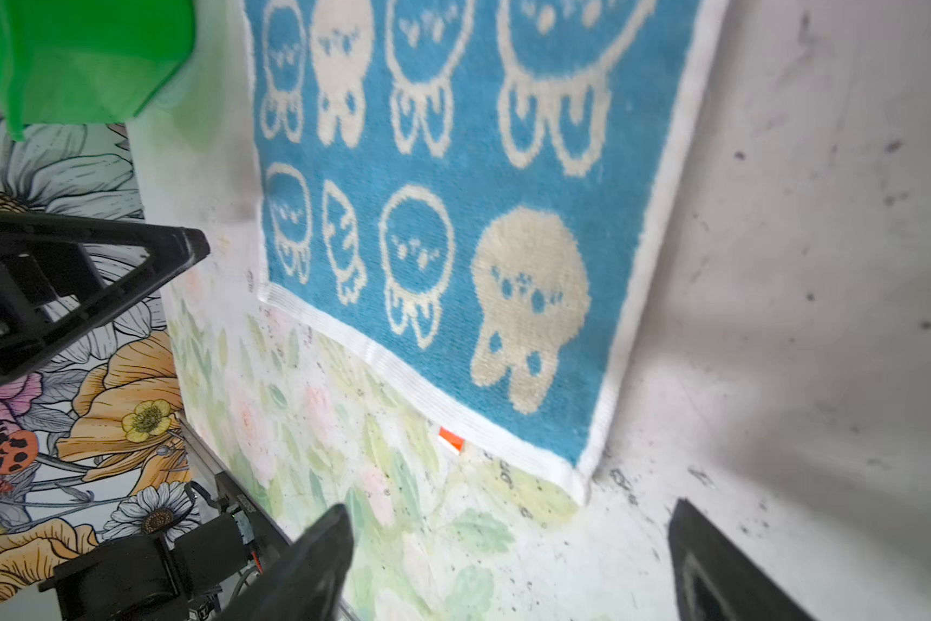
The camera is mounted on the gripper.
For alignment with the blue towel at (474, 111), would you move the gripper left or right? left
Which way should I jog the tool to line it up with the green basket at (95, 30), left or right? left
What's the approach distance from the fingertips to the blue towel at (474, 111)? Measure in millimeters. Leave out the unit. 82
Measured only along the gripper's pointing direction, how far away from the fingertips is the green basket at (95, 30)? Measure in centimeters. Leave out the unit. 24.0
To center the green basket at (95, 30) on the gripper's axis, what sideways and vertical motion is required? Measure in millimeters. left: 274 / up: 137
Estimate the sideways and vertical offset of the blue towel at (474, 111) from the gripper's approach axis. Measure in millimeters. left: 11 / up: 89
